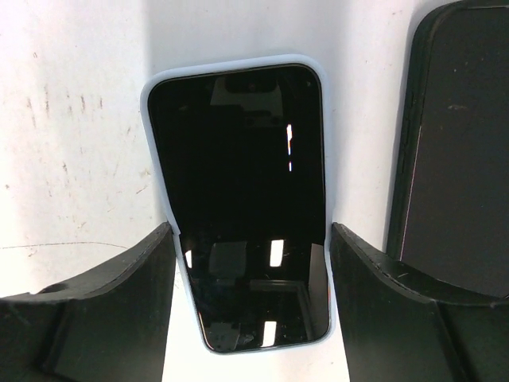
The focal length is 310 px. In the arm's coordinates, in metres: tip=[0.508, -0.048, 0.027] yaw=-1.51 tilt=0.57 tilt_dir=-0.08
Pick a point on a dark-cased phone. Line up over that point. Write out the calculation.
Dark-cased phone: at (457, 159)
Going straight down, the gripper lands at: (255, 228)
Gap right in the image ≈ 0.094 m
Gap up in the image ≈ 0.031 m
Image right, in the arm's axes = (cos(yaw), sin(yaw)) = (cos(-1.51), sin(-1.51)) = (0.061, -0.998)
Image up, in the arm's axes = (-sin(yaw), cos(yaw)) = (0.998, 0.061)
Move = gap right × image right + gap up × image up = 0.094 × (0.061, -0.998) + 0.031 × (0.998, 0.061) = (0.037, -0.092) m
Target = tip + move = (0.508, -0.048) + (0.037, -0.092) = (0.545, -0.140) m
Distance to move = √(0.037² + (-0.092)²) = 0.099 m
Lined up before the move (within 0.02 m)? 0.099 ≥ 0.02, so no
